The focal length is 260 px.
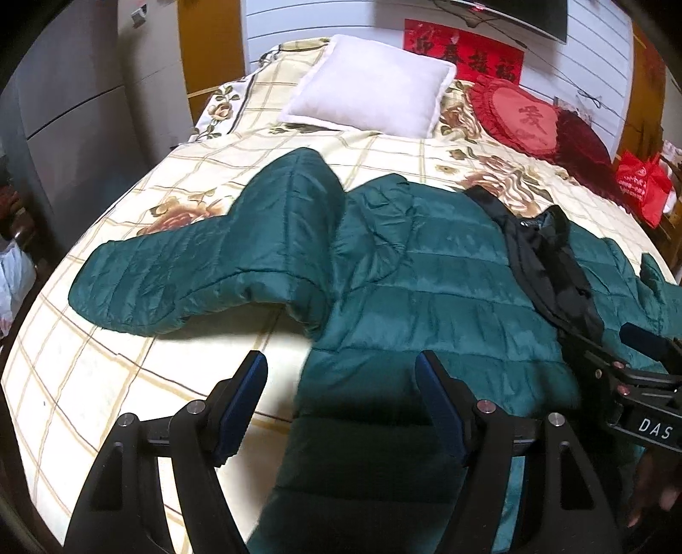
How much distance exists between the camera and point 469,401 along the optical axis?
0.076 m

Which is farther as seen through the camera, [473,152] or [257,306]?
[473,152]

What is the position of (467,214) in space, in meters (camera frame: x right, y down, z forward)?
(0.138, -0.078, 0.256)

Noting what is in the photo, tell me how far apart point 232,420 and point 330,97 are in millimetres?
687

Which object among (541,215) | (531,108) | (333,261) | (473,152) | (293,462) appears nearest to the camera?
(293,462)

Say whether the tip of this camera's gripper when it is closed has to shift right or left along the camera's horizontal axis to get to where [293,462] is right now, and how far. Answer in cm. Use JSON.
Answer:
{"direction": "left", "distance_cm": 2.5}

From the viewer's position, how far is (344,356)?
0.155 meters

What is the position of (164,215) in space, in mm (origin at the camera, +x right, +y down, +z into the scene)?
(-267, -106, 321)

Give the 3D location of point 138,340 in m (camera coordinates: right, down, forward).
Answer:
(-0.189, 0.050, 0.186)

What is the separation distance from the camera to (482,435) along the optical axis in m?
0.060

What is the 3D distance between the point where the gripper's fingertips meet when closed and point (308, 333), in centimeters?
3.7

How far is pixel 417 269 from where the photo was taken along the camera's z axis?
204 mm

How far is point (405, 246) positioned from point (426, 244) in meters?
0.021

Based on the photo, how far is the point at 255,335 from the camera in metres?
0.197

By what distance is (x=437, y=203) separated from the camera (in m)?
0.262

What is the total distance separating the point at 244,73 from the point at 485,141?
0.979 meters

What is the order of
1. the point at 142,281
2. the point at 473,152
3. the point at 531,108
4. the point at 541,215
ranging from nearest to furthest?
the point at 142,281 < the point at 541,215 < the point at 473,152 < the point at 531,108

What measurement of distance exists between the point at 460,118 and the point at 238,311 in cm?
90.7

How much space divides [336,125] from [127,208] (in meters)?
0.508

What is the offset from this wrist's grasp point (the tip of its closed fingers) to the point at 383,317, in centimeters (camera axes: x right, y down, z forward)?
(2.8, -1.4, 4.0)

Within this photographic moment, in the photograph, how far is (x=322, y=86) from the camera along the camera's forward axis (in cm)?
52.5

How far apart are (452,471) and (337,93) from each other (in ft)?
2.356

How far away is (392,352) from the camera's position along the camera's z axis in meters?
0.156

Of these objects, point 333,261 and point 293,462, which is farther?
point 333,261

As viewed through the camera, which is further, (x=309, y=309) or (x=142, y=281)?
(x=142, y=281)

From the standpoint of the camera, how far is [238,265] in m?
0.126

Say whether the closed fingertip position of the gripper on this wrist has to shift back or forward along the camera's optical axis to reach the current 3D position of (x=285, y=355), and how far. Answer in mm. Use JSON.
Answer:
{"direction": "forward", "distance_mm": 56}
